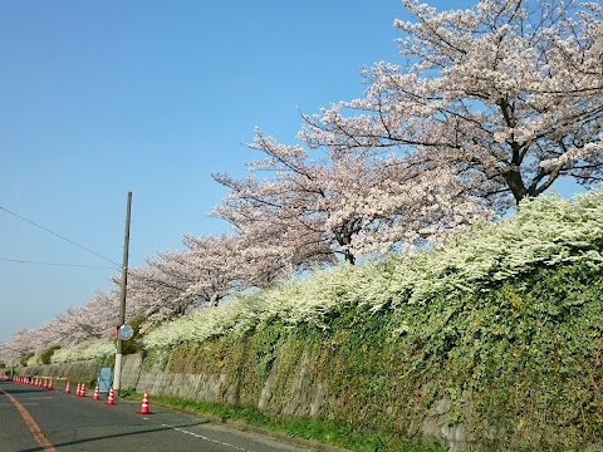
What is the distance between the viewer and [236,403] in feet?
58.9

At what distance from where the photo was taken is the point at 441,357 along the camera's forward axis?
9355mm

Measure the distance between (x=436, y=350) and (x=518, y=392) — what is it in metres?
1.91

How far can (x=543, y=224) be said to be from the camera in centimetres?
783

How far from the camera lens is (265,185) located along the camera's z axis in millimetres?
20085

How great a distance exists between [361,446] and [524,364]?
3.92 m

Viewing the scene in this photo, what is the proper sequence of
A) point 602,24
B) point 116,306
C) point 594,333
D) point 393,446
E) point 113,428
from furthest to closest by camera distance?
point 116,306, point 113,428, point 602,24, point 393,446, point 594,333

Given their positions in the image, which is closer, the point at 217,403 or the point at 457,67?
the point at 457,67

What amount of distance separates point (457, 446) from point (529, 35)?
971cm

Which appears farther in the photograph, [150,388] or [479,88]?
[150,388]

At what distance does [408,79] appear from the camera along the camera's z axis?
13.3 m

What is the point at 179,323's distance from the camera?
28.1 metres

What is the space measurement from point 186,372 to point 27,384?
38.8 metres

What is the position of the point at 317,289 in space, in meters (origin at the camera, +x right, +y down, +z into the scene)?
(0.39, 1.55, 13.97)

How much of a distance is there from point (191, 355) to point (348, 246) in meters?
12.6

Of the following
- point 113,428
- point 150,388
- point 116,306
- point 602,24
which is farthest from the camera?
point 116,306

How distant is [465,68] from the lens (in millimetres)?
12168

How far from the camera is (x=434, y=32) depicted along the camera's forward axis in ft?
43.0

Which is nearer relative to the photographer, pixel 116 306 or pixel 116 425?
pixel 116 425

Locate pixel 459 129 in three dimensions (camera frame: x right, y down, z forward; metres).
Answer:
(4.00, -2.44, 14.27)

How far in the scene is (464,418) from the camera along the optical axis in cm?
852

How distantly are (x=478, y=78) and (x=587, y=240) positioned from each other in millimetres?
6259

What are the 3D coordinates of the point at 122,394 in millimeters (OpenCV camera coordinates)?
(-8866, 8403, 29082)
